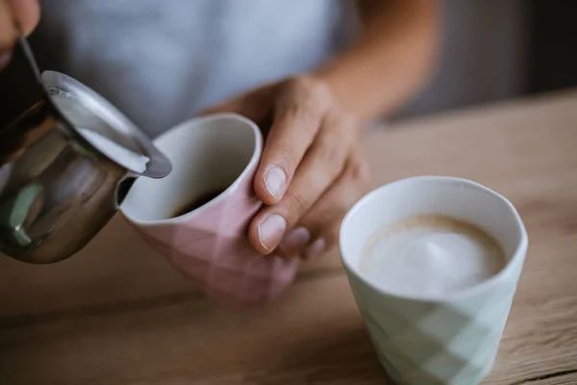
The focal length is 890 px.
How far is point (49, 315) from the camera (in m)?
0.453
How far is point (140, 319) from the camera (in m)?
0.443
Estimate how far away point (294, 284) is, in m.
0.446
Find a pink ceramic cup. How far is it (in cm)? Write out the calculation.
Position in the image: (217, 218)
Opposite edges: (185, 123), (238, 304)
Apparent size = sqrt((238 - 185)**2 + (304 - 123)**2) = 189 px
Actual size ~ 9.0 cm
Depth = focal length * actual size / apparent size = 890 * 9.0 / 189 = 42.4 cm
